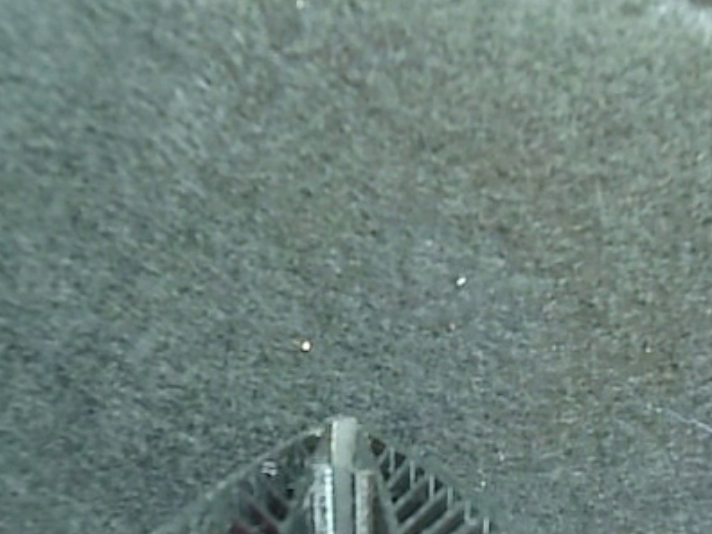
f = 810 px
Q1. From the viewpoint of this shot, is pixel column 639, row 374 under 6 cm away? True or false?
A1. False.

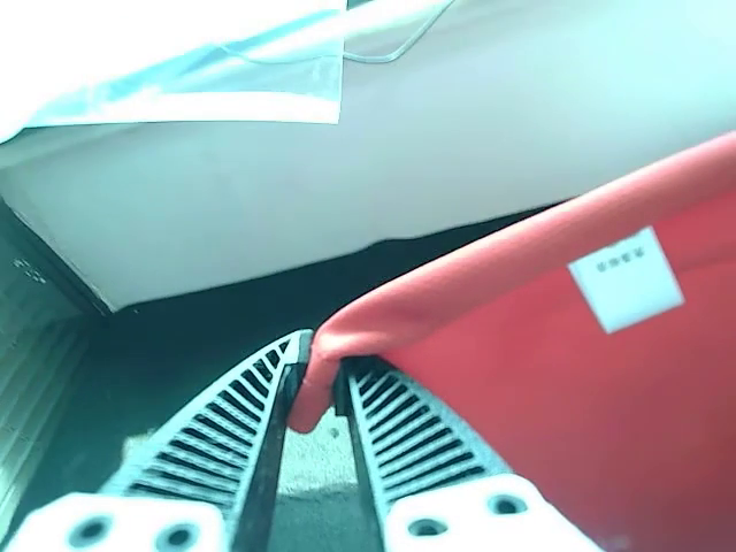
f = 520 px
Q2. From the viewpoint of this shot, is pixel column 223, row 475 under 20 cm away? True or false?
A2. True.

